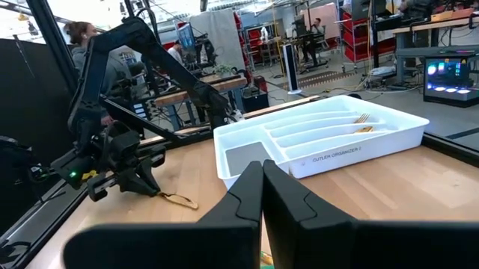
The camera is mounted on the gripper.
Laterally, the tray at (303, 137) lies away from the gripper tips by 12.8 centimeters right.
The along-axis distance from the fingertips to the tray at (303, 137) works out to 39.3 centimeters.
